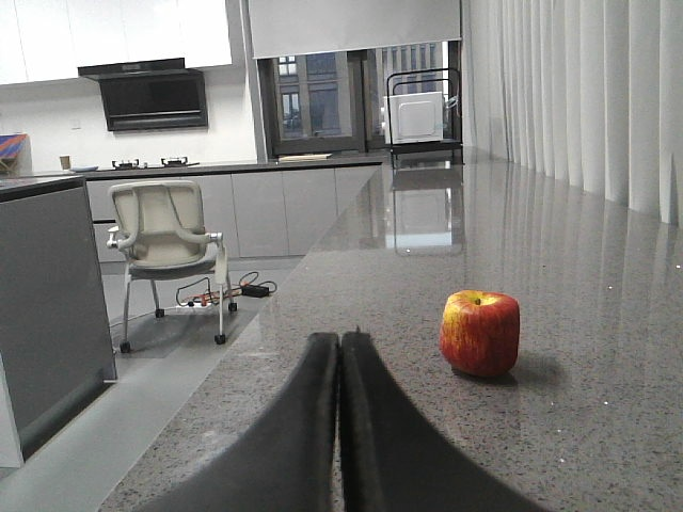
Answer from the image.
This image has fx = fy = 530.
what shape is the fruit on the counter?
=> it's roundish with a slightly flattened top.
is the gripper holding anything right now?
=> no, the gripper isn't holding anything.
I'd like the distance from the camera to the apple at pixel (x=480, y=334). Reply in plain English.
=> Looks like 1.4 ft.
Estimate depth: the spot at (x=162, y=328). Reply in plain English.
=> About 10.1 ft from the camera.
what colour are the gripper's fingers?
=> black
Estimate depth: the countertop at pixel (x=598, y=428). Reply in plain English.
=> The depth is 1.2 ft.
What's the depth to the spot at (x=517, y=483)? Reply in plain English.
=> About 1.0 ft from the camera.
